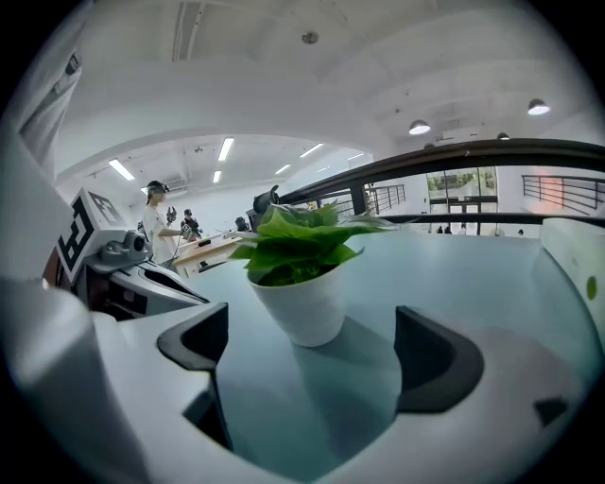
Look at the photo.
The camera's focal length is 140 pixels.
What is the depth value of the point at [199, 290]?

Its depth is about 33.2 centimetres.

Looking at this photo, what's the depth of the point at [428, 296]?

It's about 16.1 centimetres away.

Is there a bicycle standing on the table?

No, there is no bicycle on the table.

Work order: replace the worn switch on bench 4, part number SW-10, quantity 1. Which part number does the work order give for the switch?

The work order gives part number SW-10.

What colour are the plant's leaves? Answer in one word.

Green

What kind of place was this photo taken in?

It was taken indoors, in a large, bright room with white walls and ceiling lights.

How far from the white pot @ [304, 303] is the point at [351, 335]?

Looks like 8.7 centimetres.

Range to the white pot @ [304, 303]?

Roughly 11.4 centimetres.

